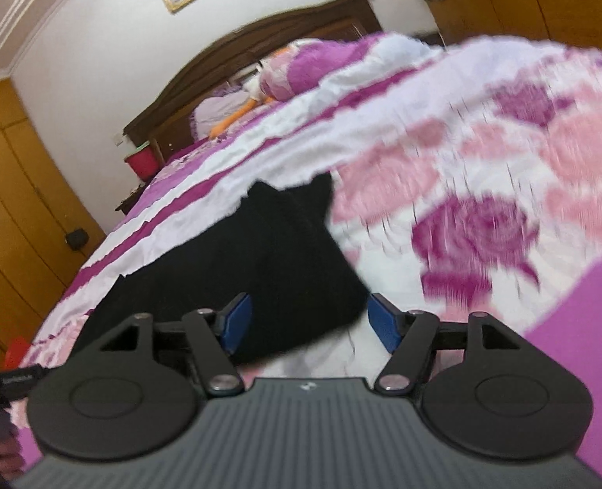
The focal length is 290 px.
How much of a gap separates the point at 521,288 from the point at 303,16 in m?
2.210

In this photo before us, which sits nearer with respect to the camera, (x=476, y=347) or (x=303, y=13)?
(x=476, y=347)

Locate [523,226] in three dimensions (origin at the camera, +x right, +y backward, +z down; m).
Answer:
(0.144, -0.147, -0.009)

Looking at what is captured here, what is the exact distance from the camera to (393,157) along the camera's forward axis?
0.287 m

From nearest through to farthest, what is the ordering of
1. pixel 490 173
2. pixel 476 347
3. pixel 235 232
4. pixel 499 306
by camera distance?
pixel 476 347, pixel 499 306, pixel 490 173, pixel 235 232

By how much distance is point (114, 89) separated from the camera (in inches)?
69.60

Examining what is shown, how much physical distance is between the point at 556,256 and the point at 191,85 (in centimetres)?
228.4

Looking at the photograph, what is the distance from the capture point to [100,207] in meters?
2.316

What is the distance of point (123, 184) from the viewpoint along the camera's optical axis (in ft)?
7.283

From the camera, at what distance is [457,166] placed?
226 mm

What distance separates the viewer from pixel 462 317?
0.134 meters

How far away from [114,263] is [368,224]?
554 millimetres

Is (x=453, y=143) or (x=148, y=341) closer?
(x=148, y=341)

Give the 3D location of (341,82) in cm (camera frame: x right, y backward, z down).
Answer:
(10.2, -66.8, -41.9)

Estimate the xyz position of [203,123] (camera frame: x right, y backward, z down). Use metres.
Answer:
(-0.677, -1.801, -0.822)

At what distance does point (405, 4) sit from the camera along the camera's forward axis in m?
1.547

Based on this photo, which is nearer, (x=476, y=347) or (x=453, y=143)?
(x=476, y=347)

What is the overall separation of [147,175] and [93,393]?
2303 millimetres

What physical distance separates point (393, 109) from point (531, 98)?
20.0cm

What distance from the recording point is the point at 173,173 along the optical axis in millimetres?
1422

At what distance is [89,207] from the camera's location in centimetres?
230.2

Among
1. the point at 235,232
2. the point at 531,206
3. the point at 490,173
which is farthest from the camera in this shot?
the point at 235,232
